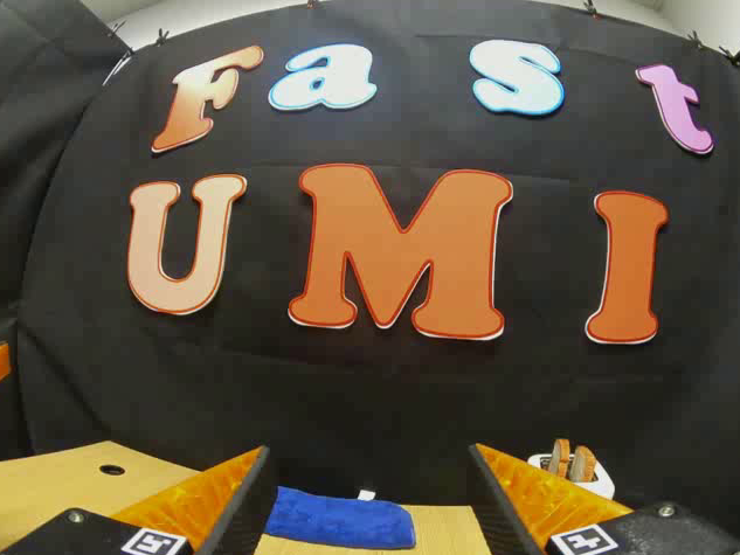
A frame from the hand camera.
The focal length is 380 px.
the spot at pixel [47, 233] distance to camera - 723 millimetres.
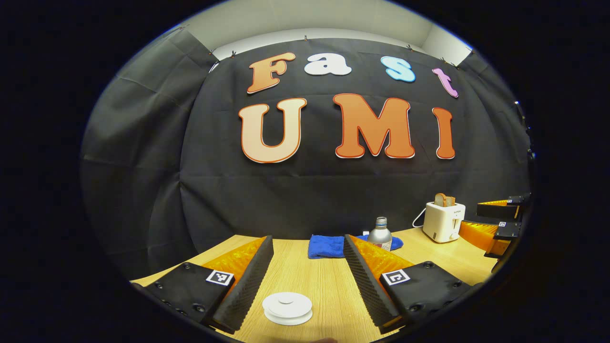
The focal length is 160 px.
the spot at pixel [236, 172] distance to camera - 634 millimetres.
